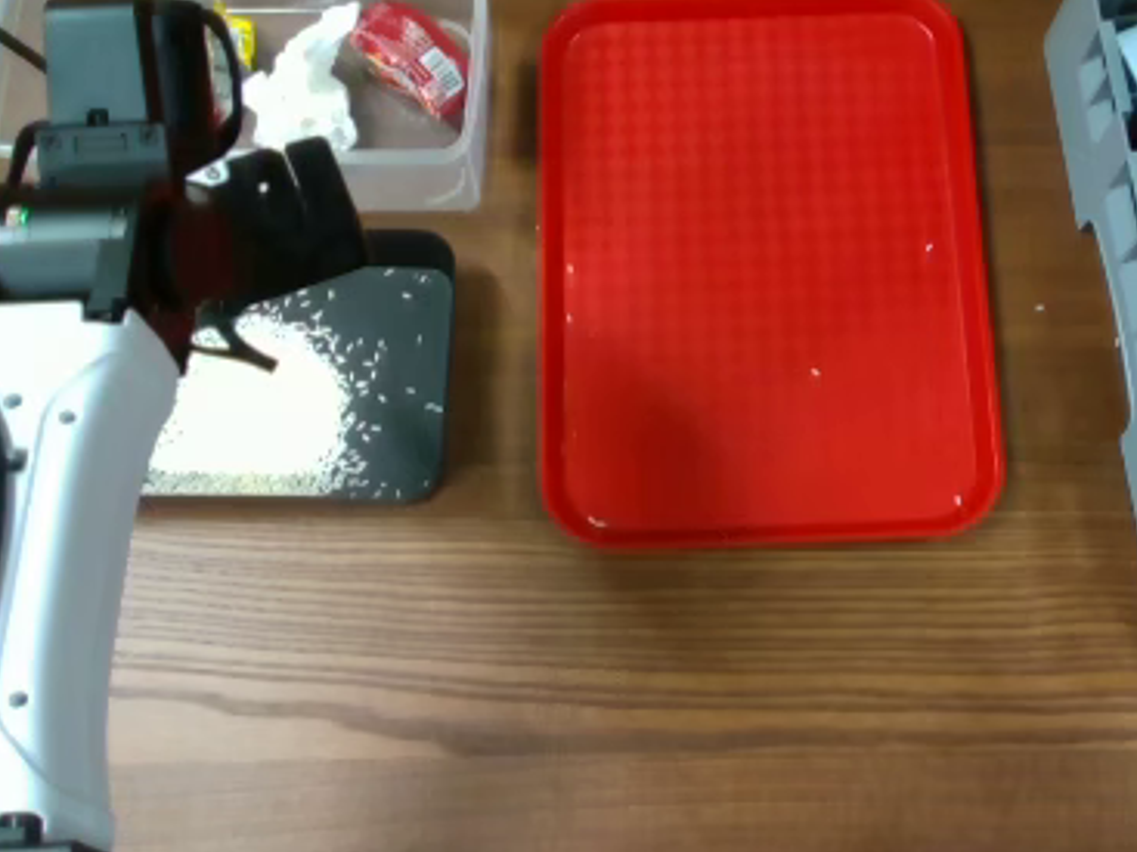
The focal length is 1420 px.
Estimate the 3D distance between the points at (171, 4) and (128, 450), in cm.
19.1
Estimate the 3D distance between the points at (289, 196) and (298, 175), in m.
0.029
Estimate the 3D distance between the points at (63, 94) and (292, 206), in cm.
14.4
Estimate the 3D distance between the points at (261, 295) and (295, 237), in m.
0.032
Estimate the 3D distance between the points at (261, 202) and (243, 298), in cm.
4.6
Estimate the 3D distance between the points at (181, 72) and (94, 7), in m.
0.040
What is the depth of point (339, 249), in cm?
69.5
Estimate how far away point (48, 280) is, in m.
0.475
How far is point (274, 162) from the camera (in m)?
0.665
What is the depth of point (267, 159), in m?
0.664
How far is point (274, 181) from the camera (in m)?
0.666
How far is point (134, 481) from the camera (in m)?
0.486
